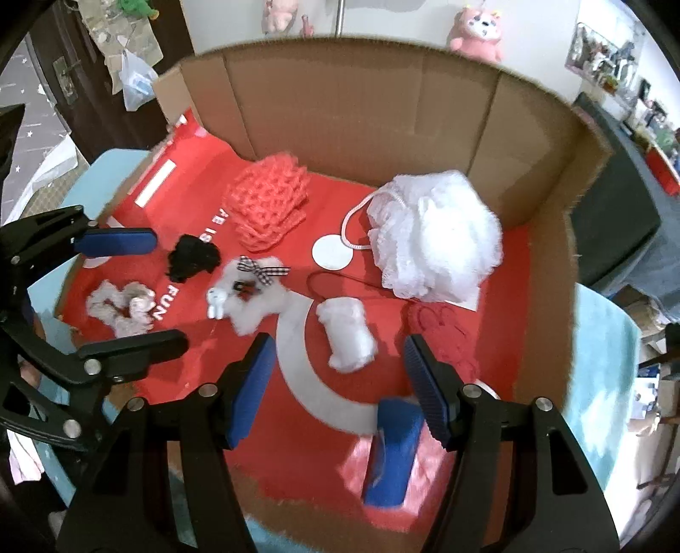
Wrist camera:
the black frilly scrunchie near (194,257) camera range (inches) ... 7.1
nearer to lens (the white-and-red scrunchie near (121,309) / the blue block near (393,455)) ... blue block
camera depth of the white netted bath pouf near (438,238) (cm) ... 13.8
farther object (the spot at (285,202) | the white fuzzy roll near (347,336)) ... spot at (285,202)
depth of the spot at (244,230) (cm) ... 17.8
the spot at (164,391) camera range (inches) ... 6.0
